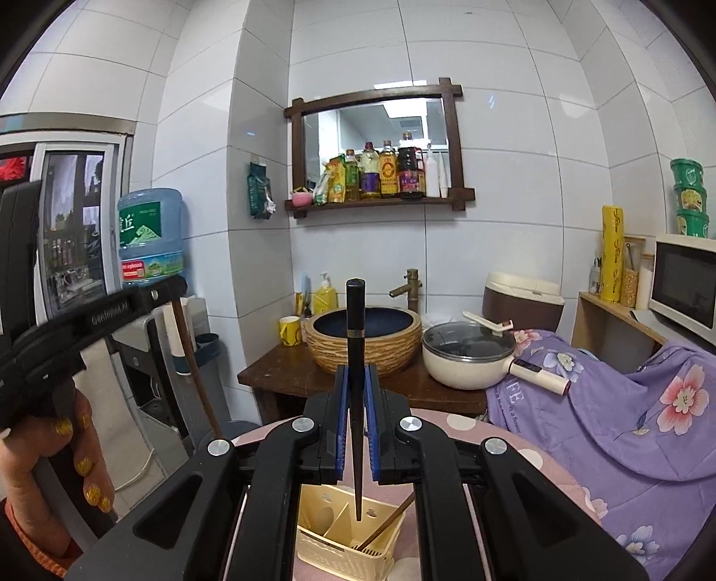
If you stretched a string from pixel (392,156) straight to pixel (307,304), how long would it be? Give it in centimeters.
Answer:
Roughly 70.4 cm
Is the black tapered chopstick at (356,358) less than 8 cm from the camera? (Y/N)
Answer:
N
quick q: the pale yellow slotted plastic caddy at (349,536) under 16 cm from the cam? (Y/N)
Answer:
N
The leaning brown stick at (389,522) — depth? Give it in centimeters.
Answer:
Roughly 22.1 cm
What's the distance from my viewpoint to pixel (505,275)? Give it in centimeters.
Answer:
Roughly 81.2 cm
